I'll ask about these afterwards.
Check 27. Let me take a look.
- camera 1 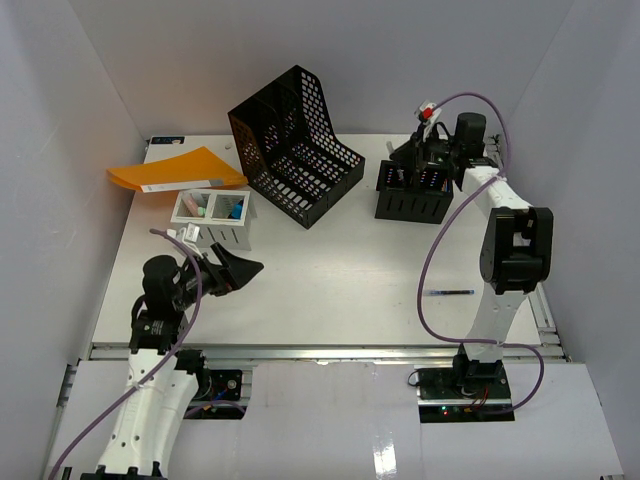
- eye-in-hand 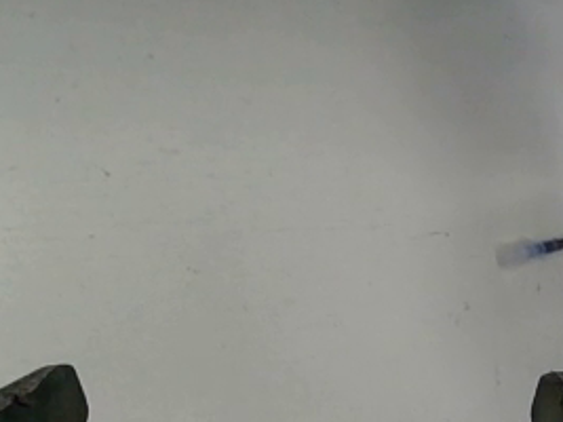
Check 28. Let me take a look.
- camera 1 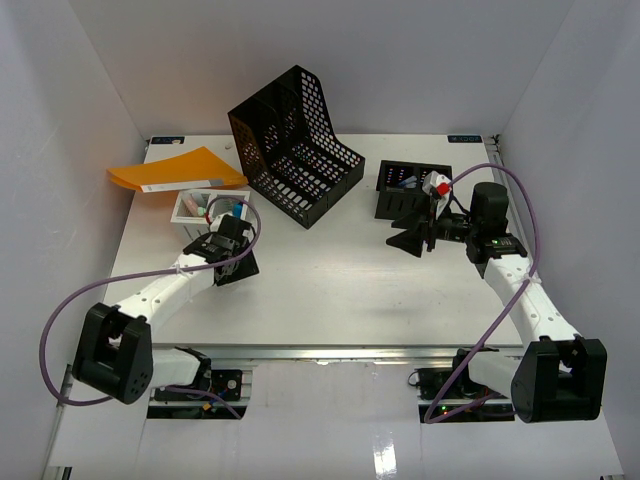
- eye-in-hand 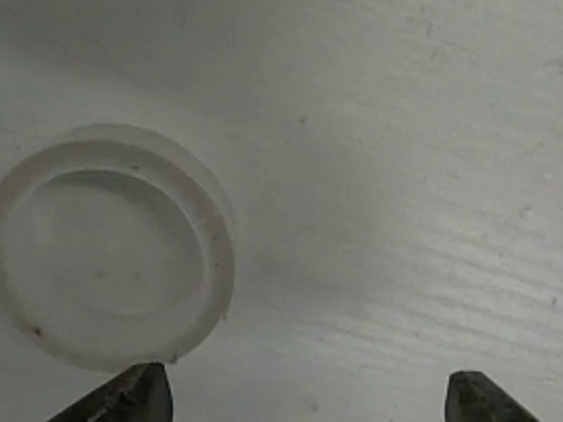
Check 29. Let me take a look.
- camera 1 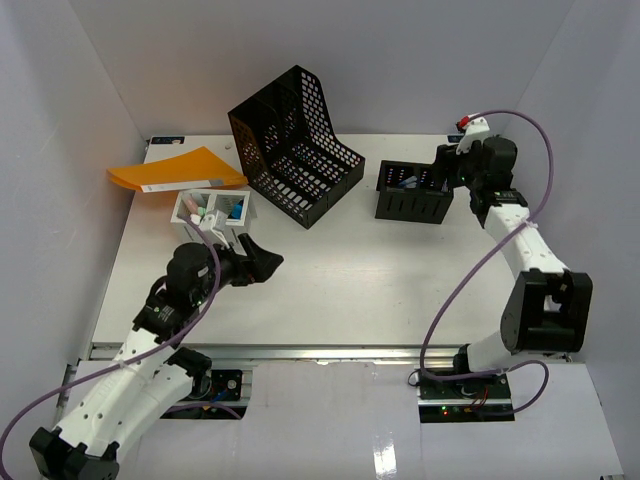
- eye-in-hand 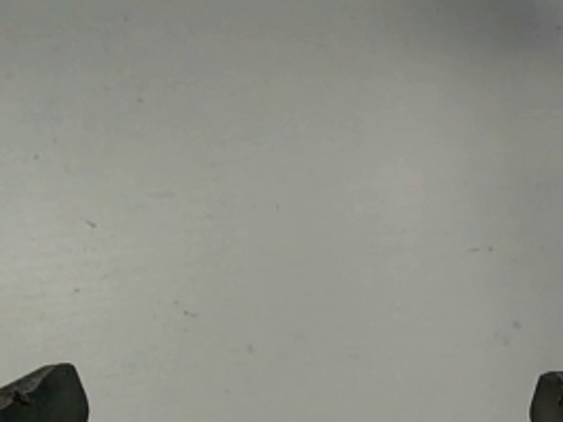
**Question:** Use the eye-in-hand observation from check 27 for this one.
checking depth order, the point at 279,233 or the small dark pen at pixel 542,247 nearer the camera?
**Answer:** The point at 279,233

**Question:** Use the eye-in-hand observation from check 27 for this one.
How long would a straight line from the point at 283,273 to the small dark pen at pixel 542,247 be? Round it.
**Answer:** 28 cm

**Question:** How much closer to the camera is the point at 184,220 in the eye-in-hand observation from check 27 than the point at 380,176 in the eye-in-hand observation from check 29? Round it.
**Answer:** 8 cm

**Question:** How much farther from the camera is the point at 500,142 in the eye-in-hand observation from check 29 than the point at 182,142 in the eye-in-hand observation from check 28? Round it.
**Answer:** 34 cm

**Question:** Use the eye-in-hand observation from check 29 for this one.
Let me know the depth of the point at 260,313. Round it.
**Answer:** 39 cm

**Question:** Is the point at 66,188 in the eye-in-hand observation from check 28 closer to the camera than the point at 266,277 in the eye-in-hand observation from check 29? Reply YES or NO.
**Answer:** YES

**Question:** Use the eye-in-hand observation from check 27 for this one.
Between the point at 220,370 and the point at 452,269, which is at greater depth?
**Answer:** The point at 452,269

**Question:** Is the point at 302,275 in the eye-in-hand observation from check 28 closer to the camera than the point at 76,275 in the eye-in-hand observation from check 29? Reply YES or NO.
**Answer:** YES

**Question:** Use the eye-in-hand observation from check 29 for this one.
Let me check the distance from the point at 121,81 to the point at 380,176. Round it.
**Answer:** 15 cm

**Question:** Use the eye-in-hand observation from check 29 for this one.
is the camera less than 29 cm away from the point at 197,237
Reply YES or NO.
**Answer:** NO

